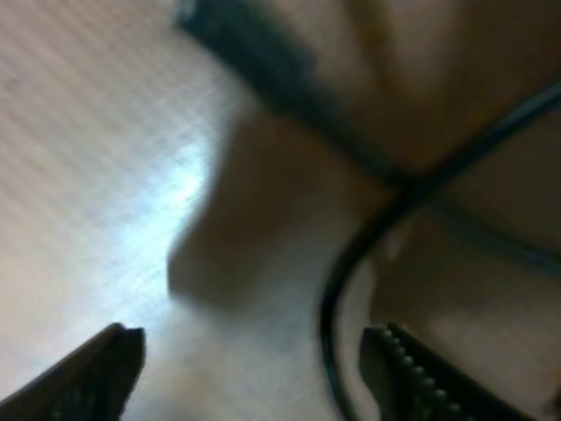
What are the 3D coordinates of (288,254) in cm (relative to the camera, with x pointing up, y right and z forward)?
(-1.2, 0.2, 10.3)

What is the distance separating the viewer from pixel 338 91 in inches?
3.40

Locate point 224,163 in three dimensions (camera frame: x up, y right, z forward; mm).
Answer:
(12, -14, 96)

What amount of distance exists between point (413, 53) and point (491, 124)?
2.3 cm

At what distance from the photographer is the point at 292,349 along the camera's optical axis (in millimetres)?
114

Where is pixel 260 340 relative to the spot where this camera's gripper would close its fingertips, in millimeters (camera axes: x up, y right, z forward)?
(-5, 1, 19)

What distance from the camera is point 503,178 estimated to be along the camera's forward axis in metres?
0.089

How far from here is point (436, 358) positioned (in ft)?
0.250

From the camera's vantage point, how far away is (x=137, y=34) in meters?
0.087

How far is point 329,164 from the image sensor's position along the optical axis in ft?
0.303

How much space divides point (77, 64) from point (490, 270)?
4.51 inches

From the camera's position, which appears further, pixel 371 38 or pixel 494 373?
pixel 494 373

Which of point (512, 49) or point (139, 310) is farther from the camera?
point (139, 310)

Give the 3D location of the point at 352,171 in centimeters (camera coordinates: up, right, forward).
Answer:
(0.9, 1.7, 9.2)

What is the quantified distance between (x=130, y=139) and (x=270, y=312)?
2.43 inches

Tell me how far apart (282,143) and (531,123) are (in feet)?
0.176

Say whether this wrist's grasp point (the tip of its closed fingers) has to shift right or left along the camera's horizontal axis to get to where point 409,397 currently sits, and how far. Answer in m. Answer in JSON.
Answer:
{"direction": "right", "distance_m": 0.034}

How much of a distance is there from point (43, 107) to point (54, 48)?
0.016m

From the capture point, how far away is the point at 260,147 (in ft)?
0.305

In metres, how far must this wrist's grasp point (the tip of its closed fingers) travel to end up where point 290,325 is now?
0.019

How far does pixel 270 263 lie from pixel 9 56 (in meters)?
0.087

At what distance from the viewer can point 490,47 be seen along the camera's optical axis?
0.262 ft

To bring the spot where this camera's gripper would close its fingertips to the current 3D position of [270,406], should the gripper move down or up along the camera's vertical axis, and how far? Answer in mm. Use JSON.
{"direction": "down", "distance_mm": 30}

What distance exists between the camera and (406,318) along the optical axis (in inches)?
4.13
